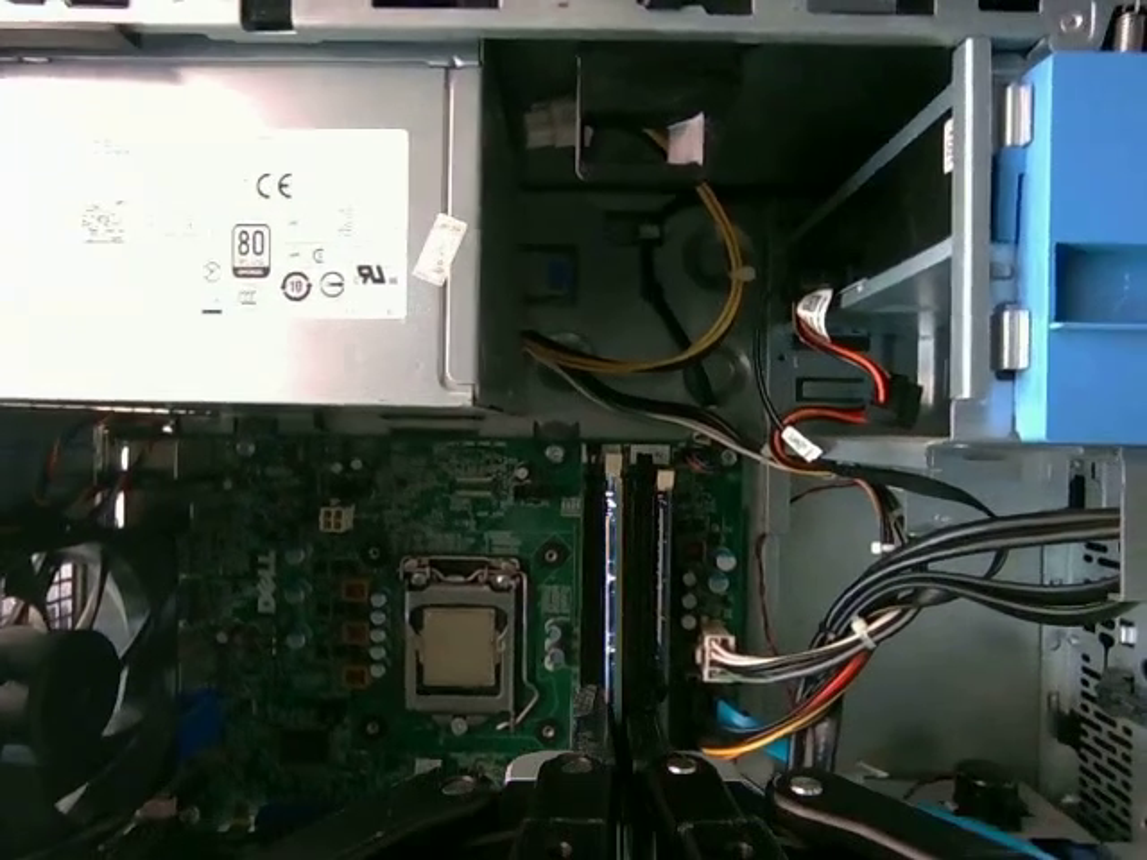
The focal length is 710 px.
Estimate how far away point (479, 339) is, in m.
0.160
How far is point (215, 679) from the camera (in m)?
0.301
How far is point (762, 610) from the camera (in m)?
0.295
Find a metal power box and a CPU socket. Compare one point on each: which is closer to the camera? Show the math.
Metal power box: at (221, 237), depth ≈ 15.8 cm
CPU socket: at (463, 599), depth ≈ 29.5 cm
Depths: 15.8 < 29.5
Closer to the camera: metal power box
